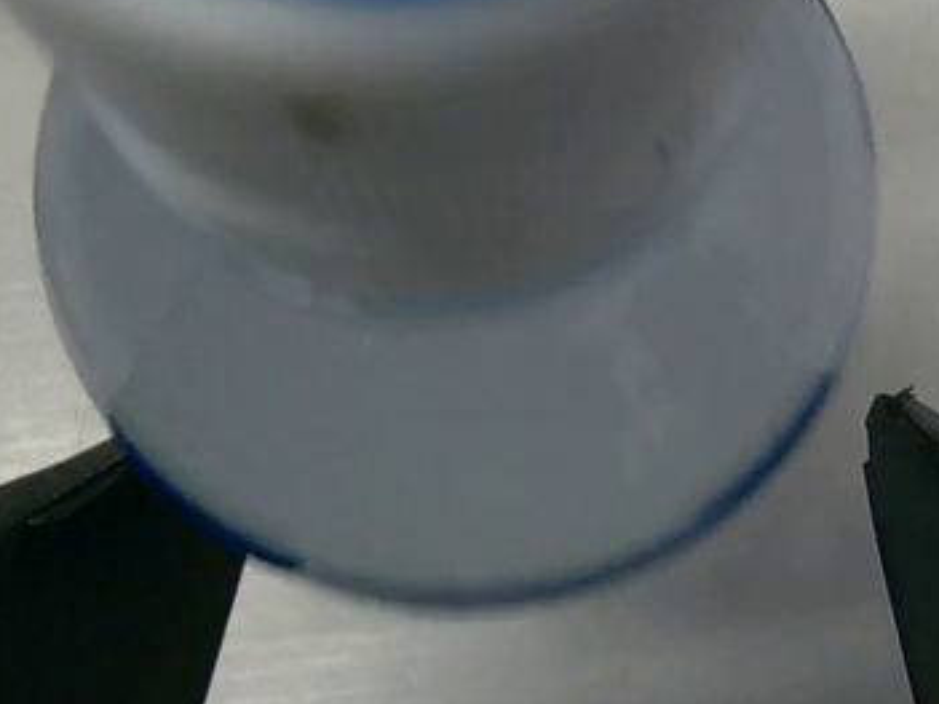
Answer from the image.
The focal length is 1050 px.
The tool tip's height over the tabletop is eight centimetres.
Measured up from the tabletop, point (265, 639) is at zero centimetres.
